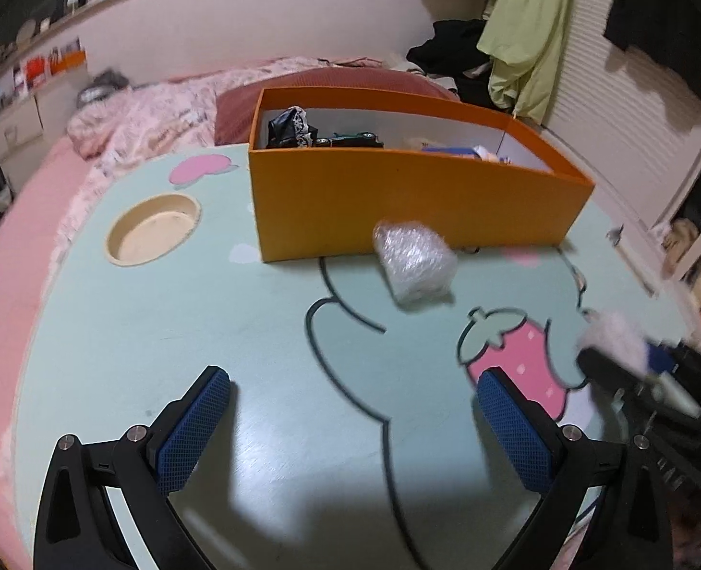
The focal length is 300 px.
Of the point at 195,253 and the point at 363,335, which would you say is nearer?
the point at 363,335

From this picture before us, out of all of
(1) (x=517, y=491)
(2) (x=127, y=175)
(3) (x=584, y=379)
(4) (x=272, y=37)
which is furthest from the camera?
(4) (x=272, y=37)

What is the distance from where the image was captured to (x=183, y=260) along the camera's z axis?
15.9 centimetres

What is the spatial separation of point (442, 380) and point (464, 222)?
0.310 ft

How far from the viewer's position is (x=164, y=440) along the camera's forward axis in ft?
0.204

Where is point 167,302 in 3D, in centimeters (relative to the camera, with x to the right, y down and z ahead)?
(-9.9, 1.0, 13.9)

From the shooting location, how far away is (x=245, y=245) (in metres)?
0.171

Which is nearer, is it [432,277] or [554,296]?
[432,277]

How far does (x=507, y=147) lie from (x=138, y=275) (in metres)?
0.339

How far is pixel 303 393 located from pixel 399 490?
0.058m

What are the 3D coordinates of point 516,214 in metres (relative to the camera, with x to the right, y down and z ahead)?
(0.109, -0.047, 0.169)

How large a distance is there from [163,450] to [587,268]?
0.989 feet

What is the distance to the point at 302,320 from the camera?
5.62 inches

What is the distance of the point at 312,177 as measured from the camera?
0.126m

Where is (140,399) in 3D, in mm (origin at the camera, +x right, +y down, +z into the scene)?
(-97, 53, 104)

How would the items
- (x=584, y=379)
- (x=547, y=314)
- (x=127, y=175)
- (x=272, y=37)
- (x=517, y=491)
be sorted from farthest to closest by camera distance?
(x=272, y=37) → (x=127, y=175) → (x=547, y=314) → (x=584, y=379) → (x=517, y=491)

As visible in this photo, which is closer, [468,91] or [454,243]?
[454,243]

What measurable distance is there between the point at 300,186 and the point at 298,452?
0.373ft

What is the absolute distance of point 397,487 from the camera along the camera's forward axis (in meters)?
0.096

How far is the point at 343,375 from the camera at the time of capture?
12.7 cm

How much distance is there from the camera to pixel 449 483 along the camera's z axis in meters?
0.097

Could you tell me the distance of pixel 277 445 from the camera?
103 mm

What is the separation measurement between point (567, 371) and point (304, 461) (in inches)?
5.96
